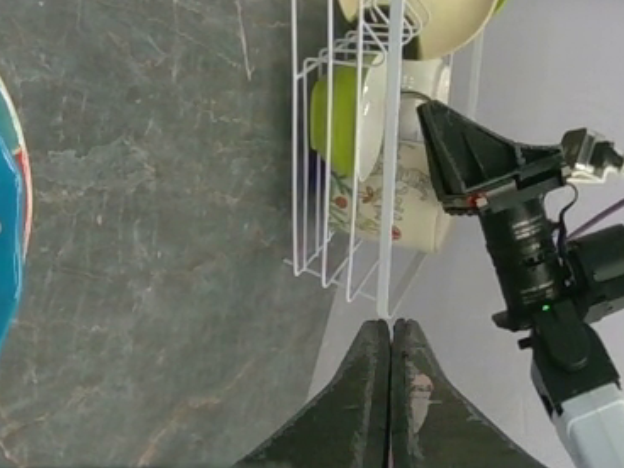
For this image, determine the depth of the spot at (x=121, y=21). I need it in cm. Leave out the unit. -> 42.6
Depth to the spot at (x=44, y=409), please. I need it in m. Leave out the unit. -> 0.437
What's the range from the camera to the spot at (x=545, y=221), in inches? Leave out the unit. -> 23.4
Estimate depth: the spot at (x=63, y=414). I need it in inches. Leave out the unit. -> 17.8
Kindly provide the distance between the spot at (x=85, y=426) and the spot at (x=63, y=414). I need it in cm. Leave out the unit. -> 2.5
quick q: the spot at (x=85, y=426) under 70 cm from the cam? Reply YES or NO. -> YES.
